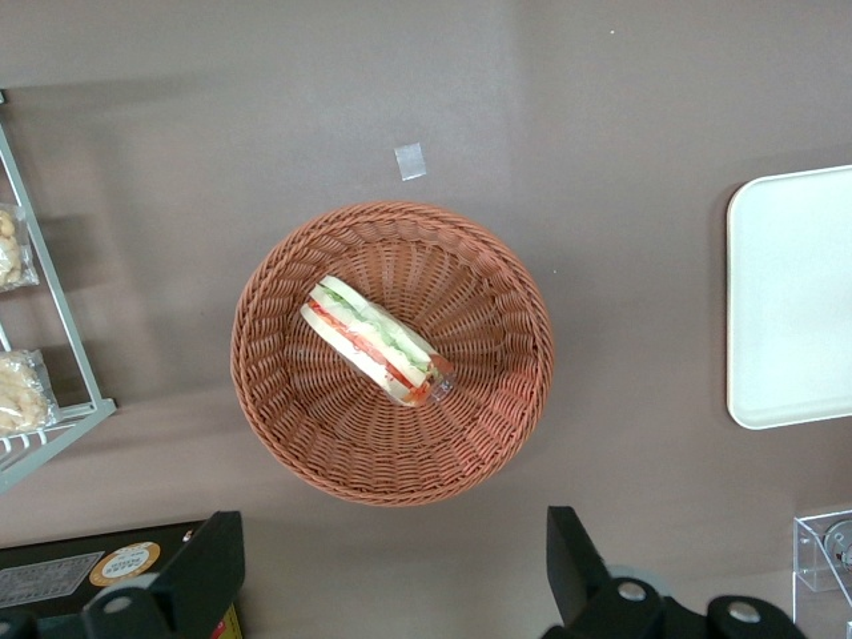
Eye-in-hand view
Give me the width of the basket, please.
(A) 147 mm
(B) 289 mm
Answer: B
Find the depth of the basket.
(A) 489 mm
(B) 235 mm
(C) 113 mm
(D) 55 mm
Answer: A
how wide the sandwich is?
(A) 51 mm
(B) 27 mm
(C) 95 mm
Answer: A
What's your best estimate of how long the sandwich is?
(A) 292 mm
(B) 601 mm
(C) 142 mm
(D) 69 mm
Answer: C
